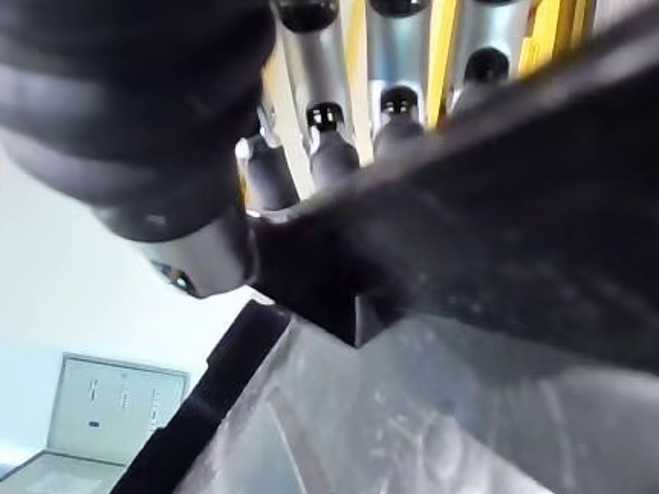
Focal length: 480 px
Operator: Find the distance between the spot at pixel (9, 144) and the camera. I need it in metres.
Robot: Close to 0.062 m.
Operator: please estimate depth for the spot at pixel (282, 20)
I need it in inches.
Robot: Approximately 4.1 in.
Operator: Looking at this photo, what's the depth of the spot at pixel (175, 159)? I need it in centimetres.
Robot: It's about 6.7 cm away.
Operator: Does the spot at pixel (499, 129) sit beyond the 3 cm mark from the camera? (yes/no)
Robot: Yes.
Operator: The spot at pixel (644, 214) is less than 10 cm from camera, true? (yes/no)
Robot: Yes.
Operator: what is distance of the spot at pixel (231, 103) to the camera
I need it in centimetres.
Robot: Roughly 6.5 cm.
